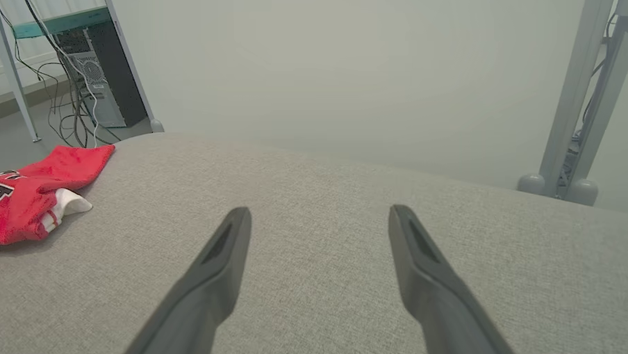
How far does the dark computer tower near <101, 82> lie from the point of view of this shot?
Its depth is about 61.1 inches.
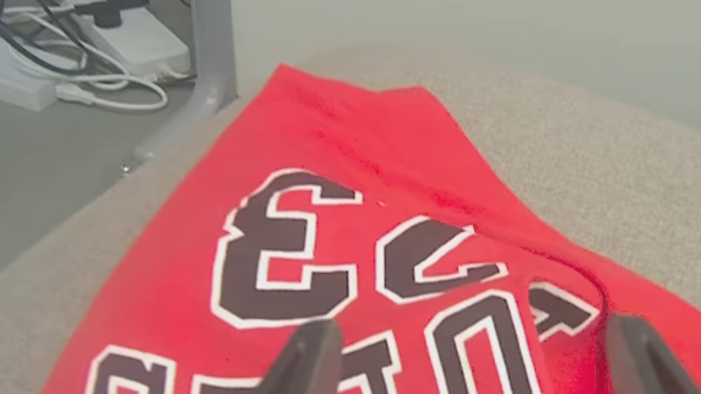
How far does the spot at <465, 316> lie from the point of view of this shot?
Its depth is about 6.4 inches.
